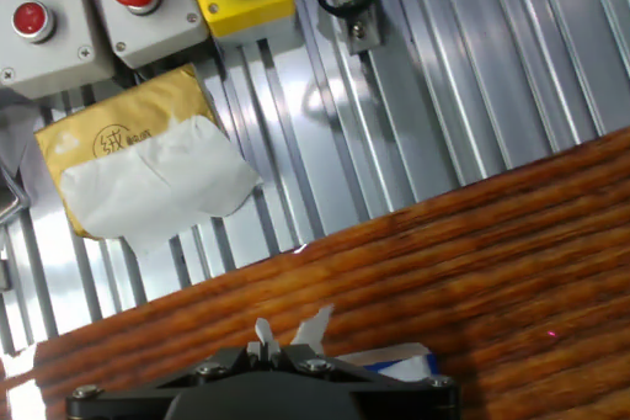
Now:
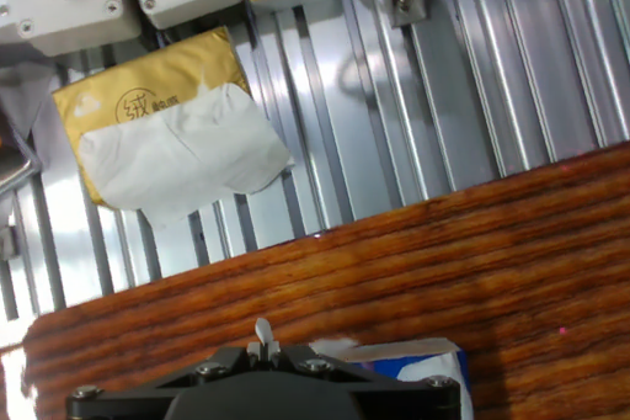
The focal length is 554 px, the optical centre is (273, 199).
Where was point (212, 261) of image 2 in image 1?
[193, 283]
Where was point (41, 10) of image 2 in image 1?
[20, 58]
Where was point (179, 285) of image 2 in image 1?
[163, 307]
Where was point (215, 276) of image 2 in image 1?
[198, 297]
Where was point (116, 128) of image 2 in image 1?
[94, 163]
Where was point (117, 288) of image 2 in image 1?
[105, 315]
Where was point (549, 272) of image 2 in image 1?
[512, 274]
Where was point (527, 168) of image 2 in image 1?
[484, 177]
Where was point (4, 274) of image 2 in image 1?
out of view
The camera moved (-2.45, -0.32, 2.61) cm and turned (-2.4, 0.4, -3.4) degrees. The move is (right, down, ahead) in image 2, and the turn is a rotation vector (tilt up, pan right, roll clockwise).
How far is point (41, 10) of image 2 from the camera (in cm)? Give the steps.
Same point in image 1: (20, 58)
Lens distortion: small
Without the rotation = (20, 58) rotated by (2.4, -0.4, 3.4) degrees = (22, 17)
Shift in x = 22 - 41 = -19 px
Pixels from centre = 22 - 273 = -251 px
Depth = (focal length * move right - pixels from centre * move ahead) / shift = (554 * (-2.45) - (-251) * 2.61) / (-19) = (-1357.3 - (-655.11)) / (-19) = -702.19 / (-19) = 37.0 cm
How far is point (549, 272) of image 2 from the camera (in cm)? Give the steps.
Same point in image 1: (512, 274)
Lens distortion: small
Without the rotation = (512, 274) rotated by (2.4, -0.4, 3.4) degrees = (502, 264)
Shift in x = 502 - 549 = -47 px
Pixels from centre = 502 - 273 = 229 px
Depth = (focal length * move right - pixels from centre * move ahead) / shift = (554 * (-2.45) - 229 * 2.61) / (-47) = (-1357.3 - 597.69) / (-47) = -1954.99 / (-47) = 41.6 cm
